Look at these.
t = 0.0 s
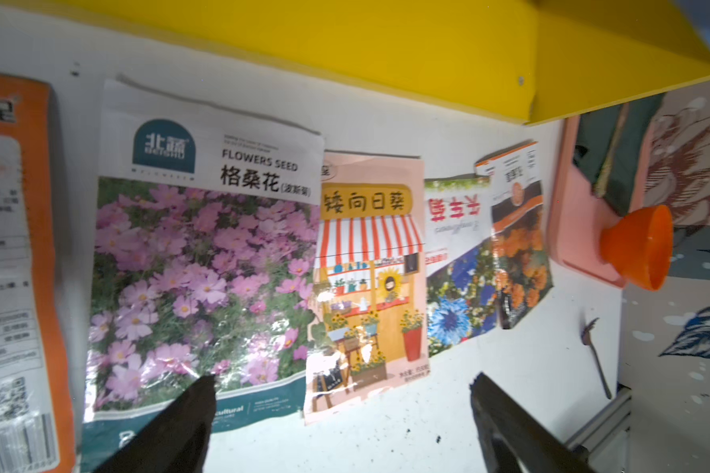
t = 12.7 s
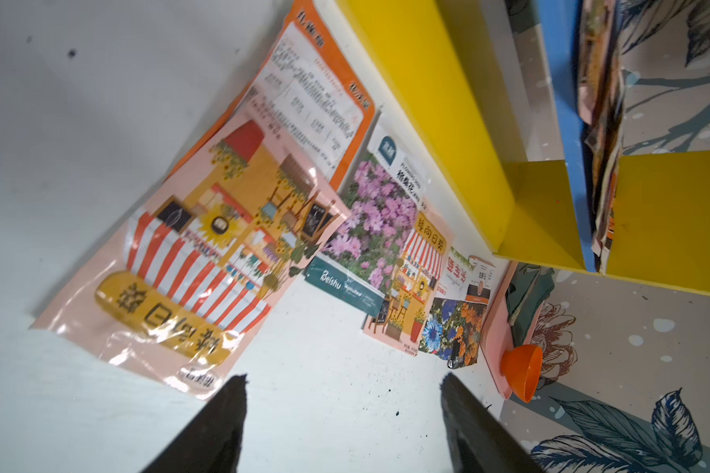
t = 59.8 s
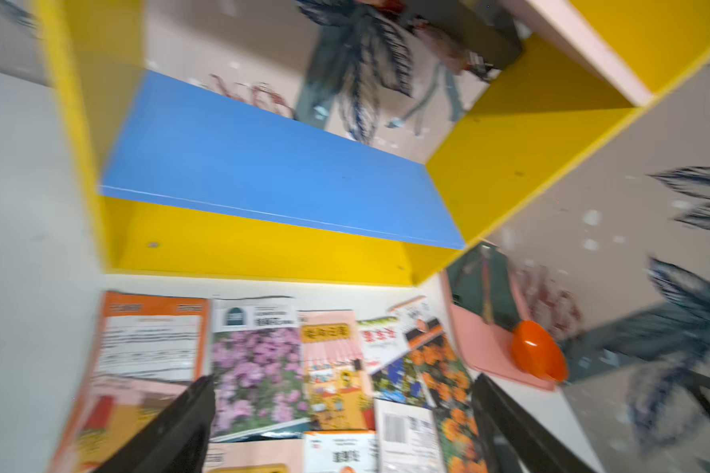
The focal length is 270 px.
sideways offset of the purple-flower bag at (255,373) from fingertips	left by 4 in
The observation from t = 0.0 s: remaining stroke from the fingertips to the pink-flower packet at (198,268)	2 in
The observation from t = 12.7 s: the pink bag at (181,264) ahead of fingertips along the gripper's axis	3 in
